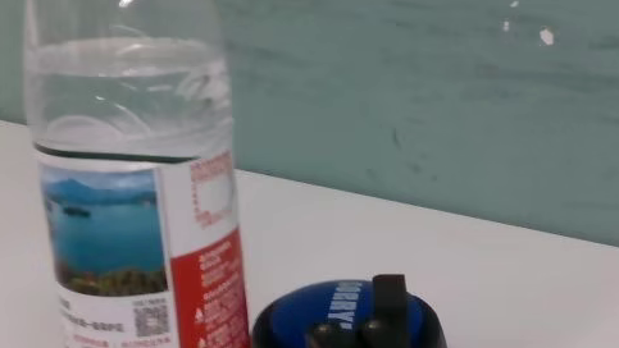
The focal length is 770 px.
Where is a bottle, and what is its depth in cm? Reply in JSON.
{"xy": [128, 79], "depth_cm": 23.0}
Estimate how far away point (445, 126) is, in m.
0.515
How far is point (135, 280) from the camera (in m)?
0.242
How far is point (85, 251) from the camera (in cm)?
24.1
